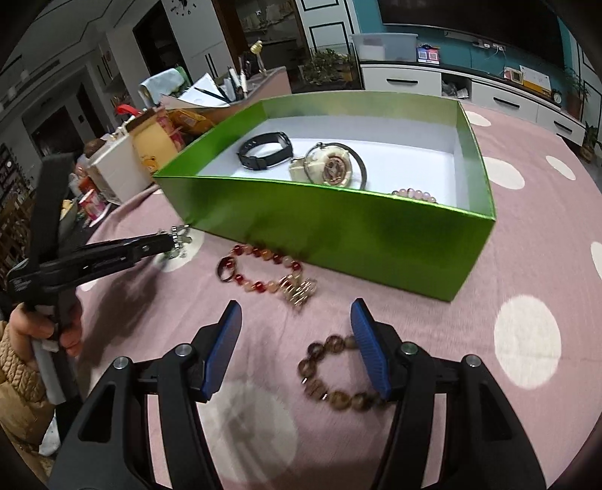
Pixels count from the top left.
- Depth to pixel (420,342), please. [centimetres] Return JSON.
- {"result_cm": 11.5}
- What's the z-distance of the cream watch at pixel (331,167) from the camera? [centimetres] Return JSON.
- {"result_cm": 20.2}
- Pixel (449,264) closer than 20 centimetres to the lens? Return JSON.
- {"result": true}
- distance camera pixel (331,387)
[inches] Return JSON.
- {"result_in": 4.4}
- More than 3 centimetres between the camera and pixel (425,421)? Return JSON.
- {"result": true}
